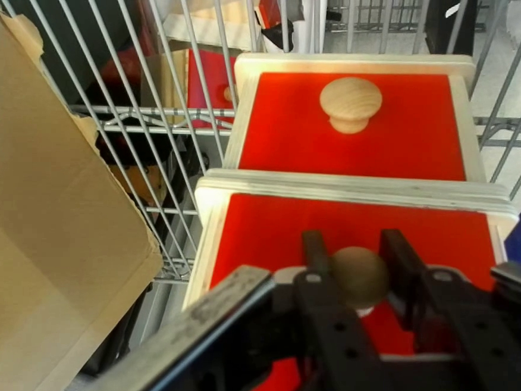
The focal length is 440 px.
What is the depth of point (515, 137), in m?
0.324
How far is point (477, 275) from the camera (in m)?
0.185
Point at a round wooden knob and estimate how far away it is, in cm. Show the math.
Location: (349, 97)
Opposite edges: (339, 78), (366, 126)
Size in pixels = sqrt((366 - 339)^2 + (126 - 78)^2) = 55 px
Physical size: about 3.1 cm
Distance = focal length * physical size / size in pixels = 440 * 3.1 / 55 = 24.8 cm
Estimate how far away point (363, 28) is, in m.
0.908
